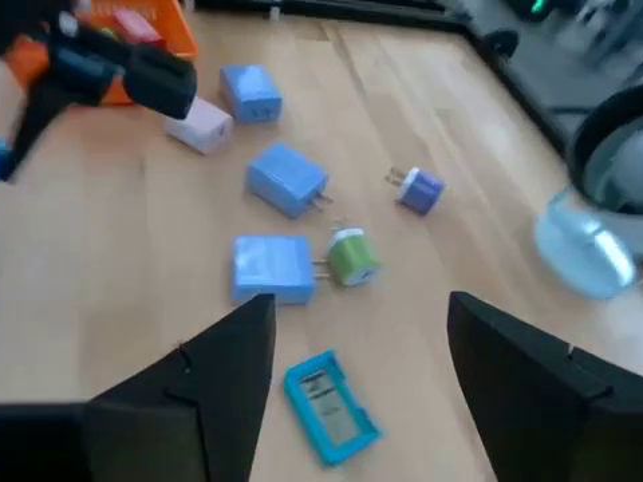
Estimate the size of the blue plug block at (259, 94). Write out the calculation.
Physical size ≈ 5.4 cm
Edge pixels: (224, 94), (279, 94)
Apparent size = 279 - 224 = 55 px
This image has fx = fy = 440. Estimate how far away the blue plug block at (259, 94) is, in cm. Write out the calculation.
Distance from the camera = focal length · physical size / apparent size = 440 · 5.4 / 55 = 43.2 cm
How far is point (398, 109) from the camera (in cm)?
51.6
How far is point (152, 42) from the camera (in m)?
0.396
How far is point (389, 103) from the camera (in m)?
0.516
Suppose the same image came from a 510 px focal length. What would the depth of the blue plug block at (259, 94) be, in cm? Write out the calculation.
Distance from the camera = focal length · physical size / apparent size = 510 · 5.4 / 55 = 50.1 cm
